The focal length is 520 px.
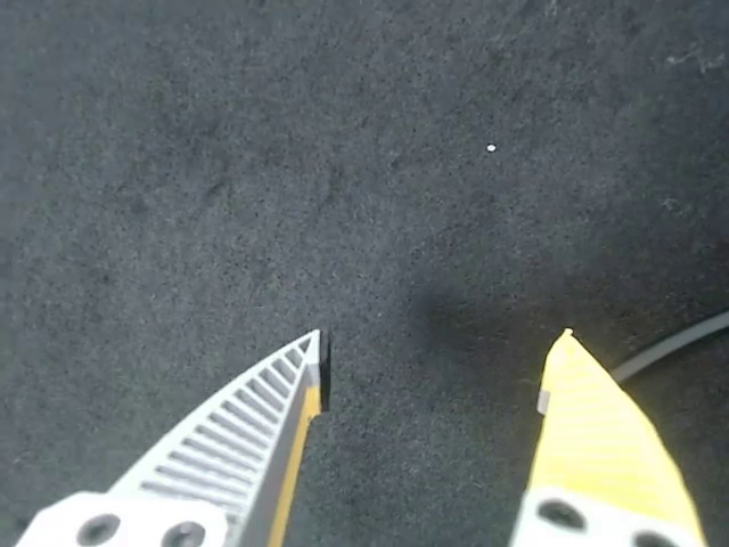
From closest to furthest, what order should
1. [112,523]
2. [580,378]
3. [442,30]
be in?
1. [112,523]
2. [580,378]
3. [442,30]

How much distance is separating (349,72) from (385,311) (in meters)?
0.072

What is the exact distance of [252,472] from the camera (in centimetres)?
8.5

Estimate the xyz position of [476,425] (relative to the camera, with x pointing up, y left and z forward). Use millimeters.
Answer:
(-48, -38, 158)

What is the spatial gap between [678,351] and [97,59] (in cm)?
19.4

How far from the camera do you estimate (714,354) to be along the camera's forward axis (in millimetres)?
145

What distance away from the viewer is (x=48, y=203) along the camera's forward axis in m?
0.170

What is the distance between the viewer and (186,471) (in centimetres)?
8.5

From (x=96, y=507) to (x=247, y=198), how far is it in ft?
0.341

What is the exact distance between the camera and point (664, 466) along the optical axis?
0.277 ft

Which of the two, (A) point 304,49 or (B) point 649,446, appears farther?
(A) point 304,49

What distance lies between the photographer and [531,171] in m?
0.147

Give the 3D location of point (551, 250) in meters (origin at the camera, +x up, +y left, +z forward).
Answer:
(0.005, -0.057, 0.149)

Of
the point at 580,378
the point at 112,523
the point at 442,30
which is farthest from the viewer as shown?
the point at 442,30

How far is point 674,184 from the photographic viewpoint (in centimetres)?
14.2

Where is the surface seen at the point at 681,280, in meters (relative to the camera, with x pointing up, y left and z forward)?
(-0.004, -0.091, 0.144)

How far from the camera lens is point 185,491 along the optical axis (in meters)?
0.081

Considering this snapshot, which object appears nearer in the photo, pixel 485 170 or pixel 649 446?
pixel 649 446

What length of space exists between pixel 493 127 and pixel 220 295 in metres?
0.097

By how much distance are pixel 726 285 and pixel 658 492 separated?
3.58 inches

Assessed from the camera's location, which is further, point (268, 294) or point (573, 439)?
point (268, 294)

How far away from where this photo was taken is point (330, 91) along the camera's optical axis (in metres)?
0.153

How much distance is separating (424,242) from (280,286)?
4.7 centimetres
